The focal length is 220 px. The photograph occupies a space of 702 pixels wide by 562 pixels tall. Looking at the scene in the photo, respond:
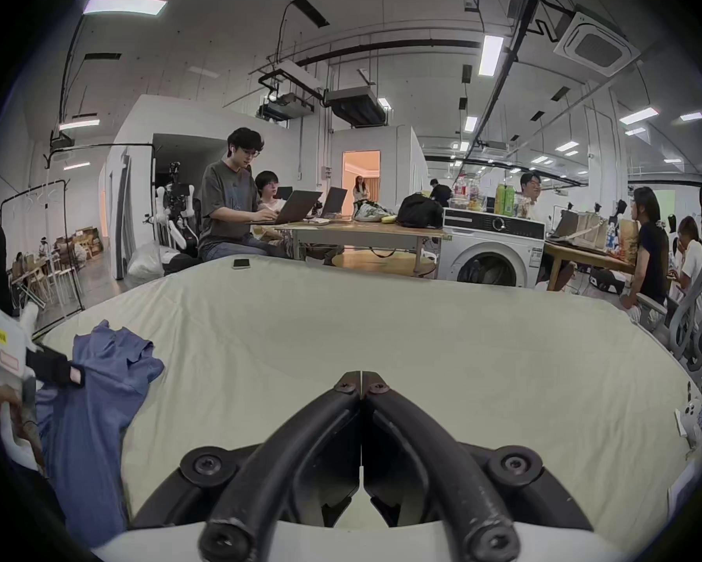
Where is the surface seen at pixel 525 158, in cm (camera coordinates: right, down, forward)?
(621.6, -438.5, 552.7)

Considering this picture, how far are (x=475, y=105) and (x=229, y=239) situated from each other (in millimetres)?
8244

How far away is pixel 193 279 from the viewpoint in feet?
2.40

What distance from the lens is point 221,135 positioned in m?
3.46

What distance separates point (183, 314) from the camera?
1.584ft

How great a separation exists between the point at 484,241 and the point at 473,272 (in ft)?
0.61

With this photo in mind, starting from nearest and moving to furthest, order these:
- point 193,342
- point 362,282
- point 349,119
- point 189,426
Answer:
point 189,426
point 193,342
point 362,282
point 349,119

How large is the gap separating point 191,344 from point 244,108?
653.1 centimetres

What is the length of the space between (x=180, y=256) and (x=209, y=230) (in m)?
1.48

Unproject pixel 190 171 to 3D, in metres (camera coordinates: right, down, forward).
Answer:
(-3.957, -2.635, 4.098)

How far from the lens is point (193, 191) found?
7.600 feet

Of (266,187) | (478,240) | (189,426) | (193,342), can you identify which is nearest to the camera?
(189,426)

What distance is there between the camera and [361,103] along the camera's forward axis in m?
4.01

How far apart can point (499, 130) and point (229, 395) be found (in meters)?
9.27

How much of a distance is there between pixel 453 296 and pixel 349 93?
5.26 m

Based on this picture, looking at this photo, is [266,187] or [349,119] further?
[349,119]

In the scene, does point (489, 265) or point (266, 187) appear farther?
point (266, 187)

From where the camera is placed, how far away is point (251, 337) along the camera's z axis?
0.43 m

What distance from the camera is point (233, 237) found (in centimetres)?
131.5

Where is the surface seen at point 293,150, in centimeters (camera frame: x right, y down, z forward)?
(-163.1, -361.3, 538.2)

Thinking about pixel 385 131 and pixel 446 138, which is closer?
pixel 385 131

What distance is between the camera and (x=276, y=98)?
12.906 ft

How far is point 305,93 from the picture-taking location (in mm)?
4351
